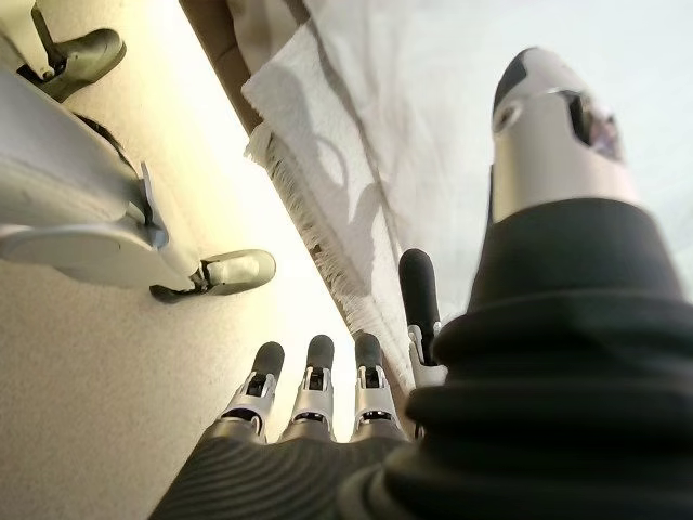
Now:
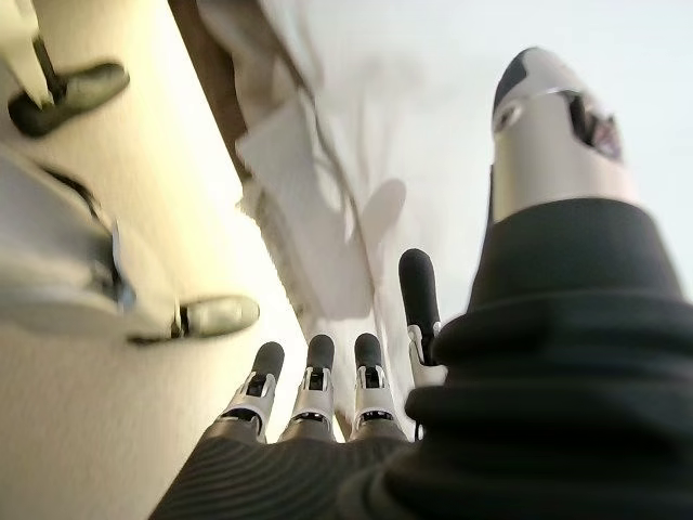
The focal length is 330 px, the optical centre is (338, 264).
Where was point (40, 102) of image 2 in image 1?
[42, 74]
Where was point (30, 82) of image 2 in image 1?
[32, 56]
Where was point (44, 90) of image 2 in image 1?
[45, 63]
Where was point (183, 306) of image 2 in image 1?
[204, 261]
